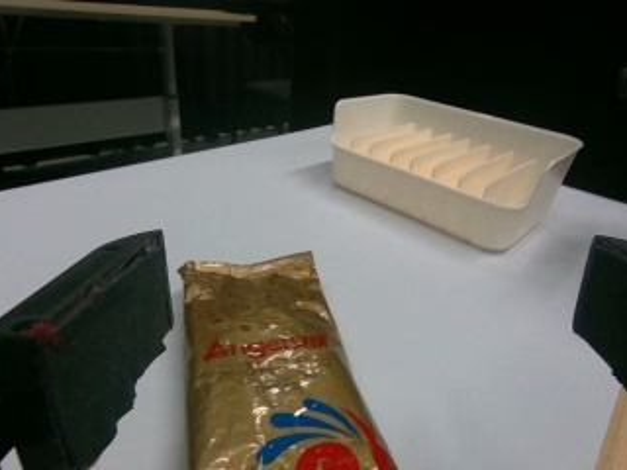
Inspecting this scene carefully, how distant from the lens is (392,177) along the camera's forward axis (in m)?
0.423

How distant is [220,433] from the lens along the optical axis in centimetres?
18.0

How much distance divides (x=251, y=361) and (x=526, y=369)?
0.173m

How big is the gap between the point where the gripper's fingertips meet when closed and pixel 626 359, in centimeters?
5.9

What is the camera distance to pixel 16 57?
180.0 centimetres

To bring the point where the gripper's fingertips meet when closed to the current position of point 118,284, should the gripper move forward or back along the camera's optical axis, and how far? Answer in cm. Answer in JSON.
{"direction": "back", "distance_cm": 4.3}

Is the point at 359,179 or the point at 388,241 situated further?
the point at 359,179

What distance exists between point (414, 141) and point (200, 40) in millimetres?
2216

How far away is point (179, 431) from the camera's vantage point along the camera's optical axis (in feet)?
0.685

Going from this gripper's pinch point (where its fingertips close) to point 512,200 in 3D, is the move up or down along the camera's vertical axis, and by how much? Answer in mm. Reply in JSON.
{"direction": "up", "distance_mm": 43}

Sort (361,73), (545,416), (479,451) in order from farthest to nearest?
1. (361,73)
2. (545,416)
3. (479,451)

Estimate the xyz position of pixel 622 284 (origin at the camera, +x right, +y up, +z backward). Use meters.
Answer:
(0.057, -0.009, -0.076)

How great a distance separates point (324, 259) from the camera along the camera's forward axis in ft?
1.163

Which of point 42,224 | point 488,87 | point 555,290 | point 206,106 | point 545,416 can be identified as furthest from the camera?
point 206,106

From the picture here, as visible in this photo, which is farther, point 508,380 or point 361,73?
point 361,73

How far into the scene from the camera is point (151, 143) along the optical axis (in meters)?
2.364

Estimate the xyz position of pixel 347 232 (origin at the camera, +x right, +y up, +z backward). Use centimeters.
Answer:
(3.3, 0.3, -40.1)

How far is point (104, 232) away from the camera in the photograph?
36.6 cm

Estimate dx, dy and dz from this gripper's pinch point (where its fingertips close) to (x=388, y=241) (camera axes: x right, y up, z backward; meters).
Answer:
(0.055, 0.001, -0.277)

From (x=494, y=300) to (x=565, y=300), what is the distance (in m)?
0.061

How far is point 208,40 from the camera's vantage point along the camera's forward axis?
2375 mm

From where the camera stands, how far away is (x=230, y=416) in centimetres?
18.6

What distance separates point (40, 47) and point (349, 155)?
6.388ft

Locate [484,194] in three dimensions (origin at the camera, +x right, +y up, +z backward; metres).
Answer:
(0.152, 0.036, -0.370)

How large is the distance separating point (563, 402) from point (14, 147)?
1.836 metres

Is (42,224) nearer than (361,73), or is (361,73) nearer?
(42,224)

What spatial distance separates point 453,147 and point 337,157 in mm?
129
